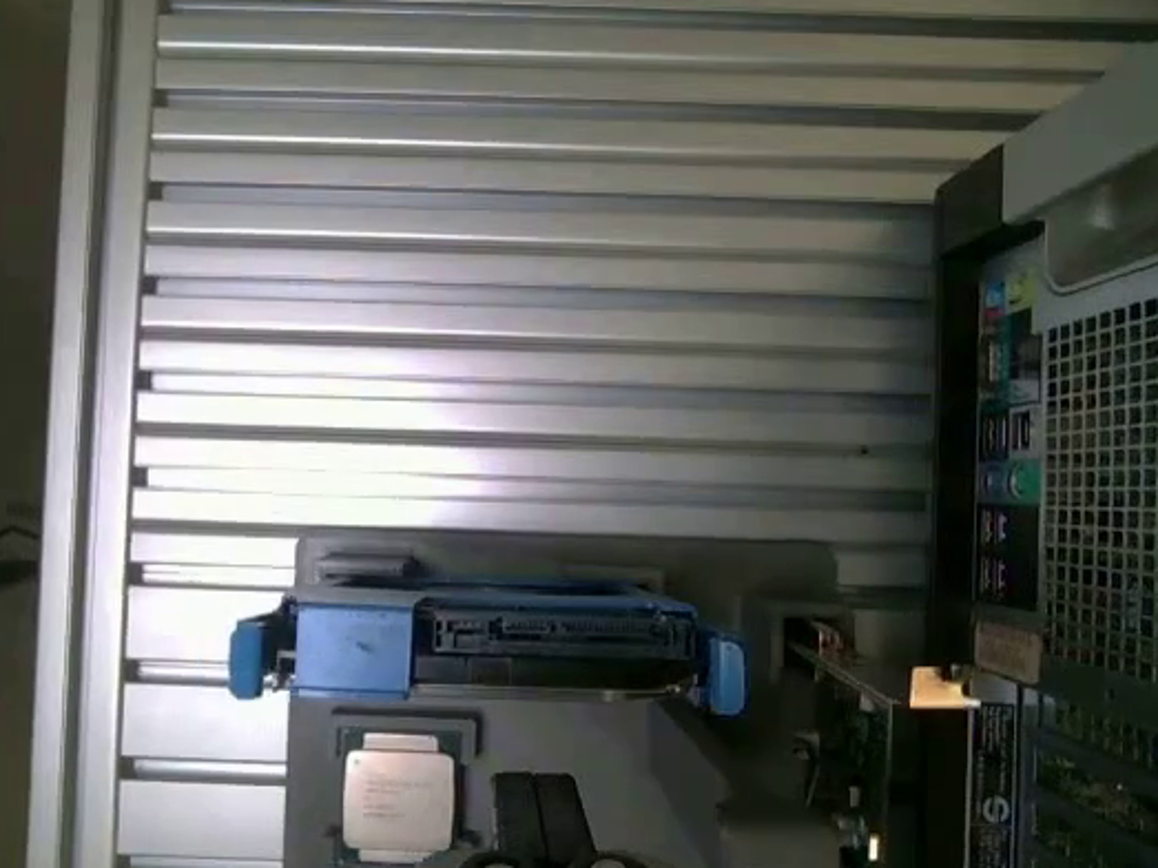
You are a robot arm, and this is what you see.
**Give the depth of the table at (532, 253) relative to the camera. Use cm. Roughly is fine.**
It's 36 cm away.

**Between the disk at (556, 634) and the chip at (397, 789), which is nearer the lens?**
The disk is nearer the lens.

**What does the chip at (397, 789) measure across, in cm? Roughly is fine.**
That'd be about 4 cm.

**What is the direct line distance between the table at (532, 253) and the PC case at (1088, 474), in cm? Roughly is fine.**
Somewhere around 21 cm.

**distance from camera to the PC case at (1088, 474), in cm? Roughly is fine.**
It's 27 cm away.

